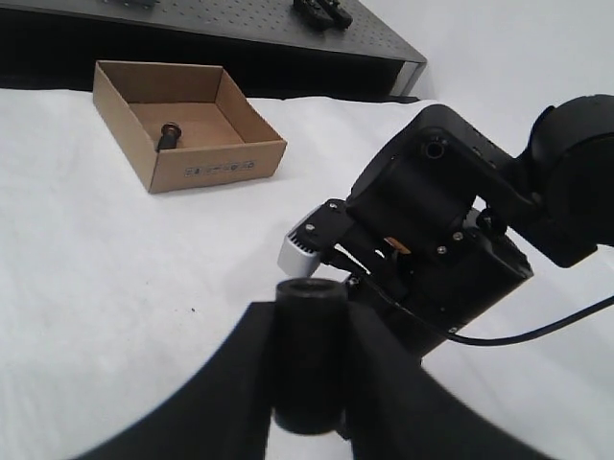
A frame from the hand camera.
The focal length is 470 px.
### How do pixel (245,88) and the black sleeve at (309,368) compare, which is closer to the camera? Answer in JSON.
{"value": "black sleeve at (309,368)"}

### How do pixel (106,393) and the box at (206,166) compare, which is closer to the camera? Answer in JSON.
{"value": "pixel (106,393)"}

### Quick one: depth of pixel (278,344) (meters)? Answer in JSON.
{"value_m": 0.108}

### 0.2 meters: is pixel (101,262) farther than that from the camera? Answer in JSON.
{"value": true}

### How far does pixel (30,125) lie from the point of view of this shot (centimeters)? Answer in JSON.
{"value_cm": 44.5}

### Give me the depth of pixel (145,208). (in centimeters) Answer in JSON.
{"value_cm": 42.7}

